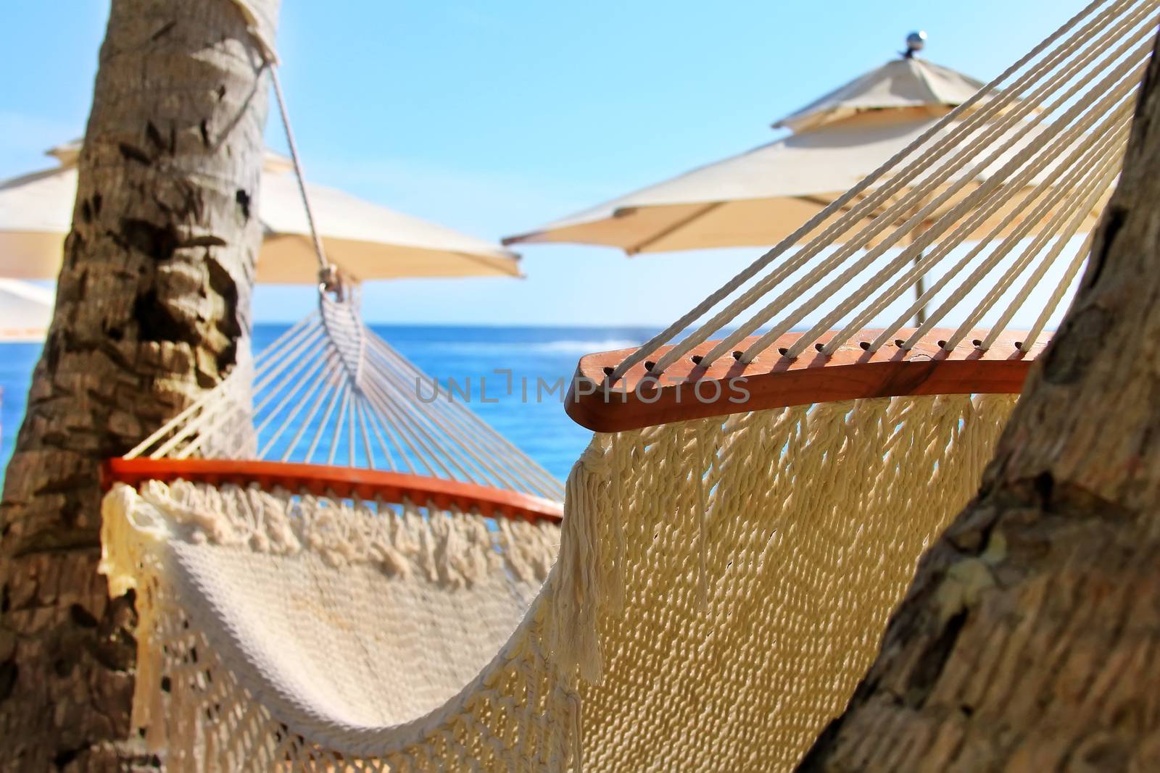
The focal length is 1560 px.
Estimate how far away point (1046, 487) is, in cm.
194.3
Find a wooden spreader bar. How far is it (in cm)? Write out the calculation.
Location: (792, 377)
Edges: (565, 401), (1042, 349)
Apparent span = sqrt((1042 - 565)^2 + (401 - 349)^2) = 480 px
True span ≈ 76.2 cm
Distance from the camera = focal length * true span / apparent span = 1560 * 76.2 / 480 = 247.7 cm
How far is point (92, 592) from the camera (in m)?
3.386
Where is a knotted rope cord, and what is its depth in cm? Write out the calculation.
Location: (942, 222)
Edges: (744, 357), (1144, 54)
Apparent span = sqrt((1144 - 744)^2 + (357 - 54)^2) = 502 px
True span ≈ 81.1 cm
Distance from the camera = focal length * true span / apparent span = 1560 * 81.1 / 502 = 252.0 cm
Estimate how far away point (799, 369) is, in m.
2.471
